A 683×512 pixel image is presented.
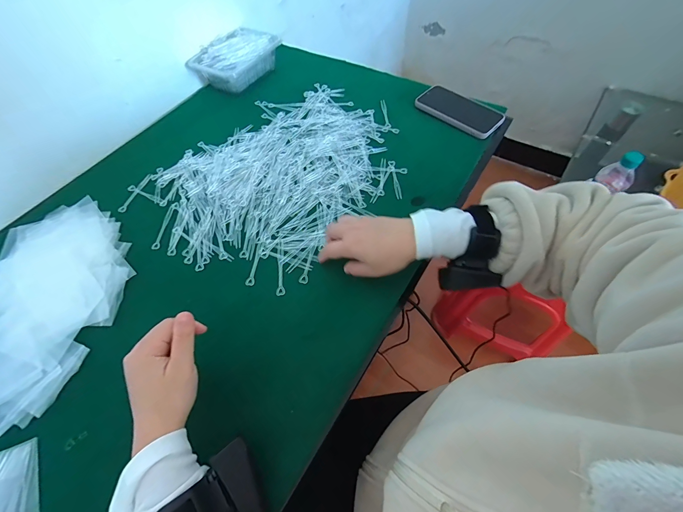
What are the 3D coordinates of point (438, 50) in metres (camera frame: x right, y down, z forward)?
(0.425, -0.896, 1.365)

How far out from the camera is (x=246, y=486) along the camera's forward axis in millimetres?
298

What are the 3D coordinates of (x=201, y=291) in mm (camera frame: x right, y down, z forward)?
(-192, 49, 429)

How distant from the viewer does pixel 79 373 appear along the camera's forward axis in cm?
38.1

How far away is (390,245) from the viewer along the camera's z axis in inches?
14.47

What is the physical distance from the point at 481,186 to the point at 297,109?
4.088 ft

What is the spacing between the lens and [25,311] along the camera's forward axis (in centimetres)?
41.1

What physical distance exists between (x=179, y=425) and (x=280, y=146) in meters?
0.455

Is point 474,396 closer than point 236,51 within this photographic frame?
Yes

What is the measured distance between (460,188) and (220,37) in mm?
607

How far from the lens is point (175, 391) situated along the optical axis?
287 millimetres

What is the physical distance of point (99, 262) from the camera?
439mm

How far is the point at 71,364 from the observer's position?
38.0cm

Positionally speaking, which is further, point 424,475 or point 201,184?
point 201,184

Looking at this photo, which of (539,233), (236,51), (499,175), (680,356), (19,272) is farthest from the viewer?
(499,175)

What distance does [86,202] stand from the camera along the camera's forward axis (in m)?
0.491

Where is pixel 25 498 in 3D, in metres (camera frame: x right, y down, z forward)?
(-0.319, 0.246, 0.316)

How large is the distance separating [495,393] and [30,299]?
569 mm

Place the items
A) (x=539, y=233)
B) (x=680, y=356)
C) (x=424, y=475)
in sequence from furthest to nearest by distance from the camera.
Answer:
1. (x=539, y=233)
2. (x=424, y=475)
3. (x=680, y=356)

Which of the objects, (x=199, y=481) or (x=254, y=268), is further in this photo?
(x=254, y=268)

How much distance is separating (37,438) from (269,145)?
504mm

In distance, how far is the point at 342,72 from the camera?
67.7 cm

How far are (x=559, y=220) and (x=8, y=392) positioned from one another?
65.5 cm
